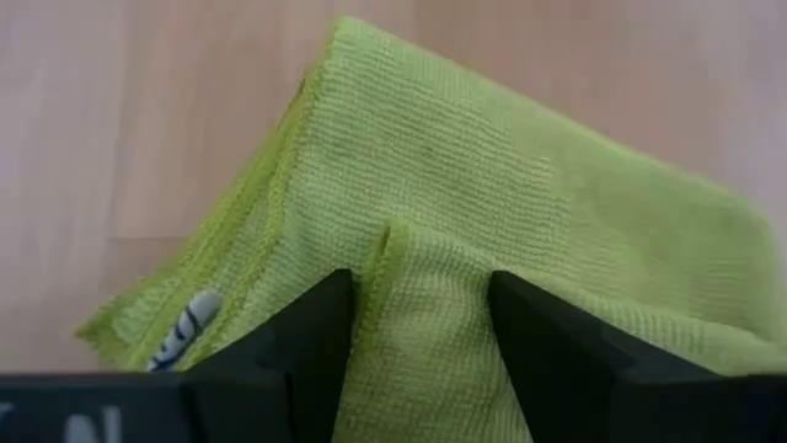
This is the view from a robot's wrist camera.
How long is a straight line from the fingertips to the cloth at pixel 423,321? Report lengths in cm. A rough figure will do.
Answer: 1cm
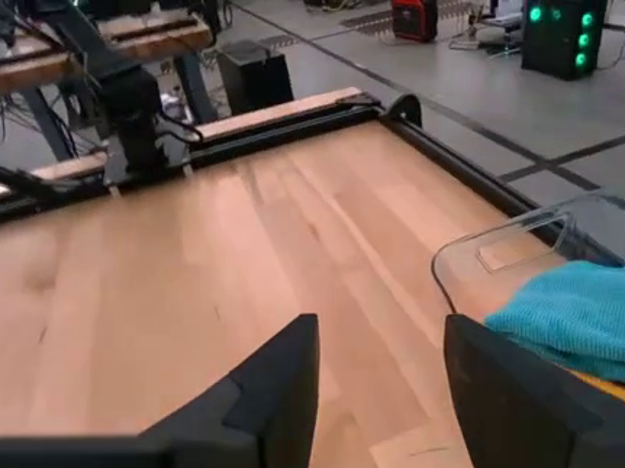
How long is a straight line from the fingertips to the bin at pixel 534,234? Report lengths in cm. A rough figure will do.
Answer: 39cm
